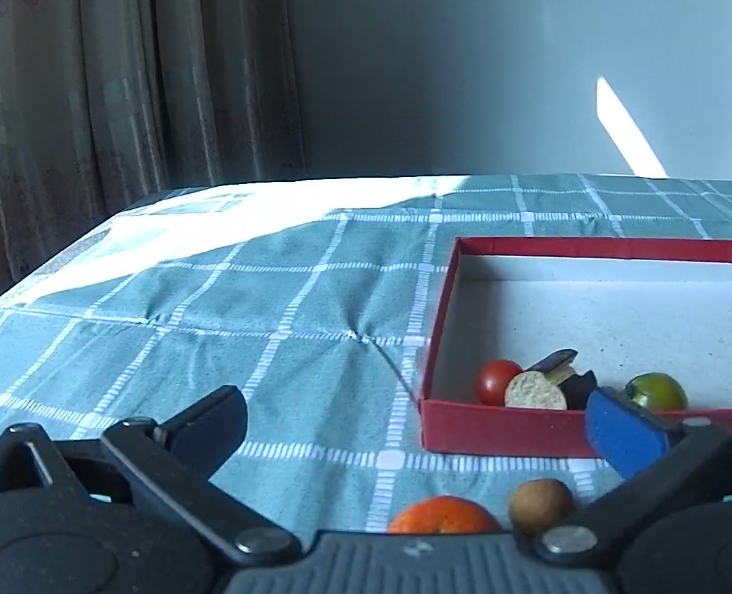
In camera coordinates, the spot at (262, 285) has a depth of 41.9 cm.
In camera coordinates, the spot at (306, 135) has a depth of 132.7 cm.
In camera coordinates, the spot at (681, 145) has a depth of 93.7 cm.
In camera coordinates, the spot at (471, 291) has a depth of 36.9 cm.
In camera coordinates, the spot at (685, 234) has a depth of 42.6 cm.
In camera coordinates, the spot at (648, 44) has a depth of 87.5 cm.
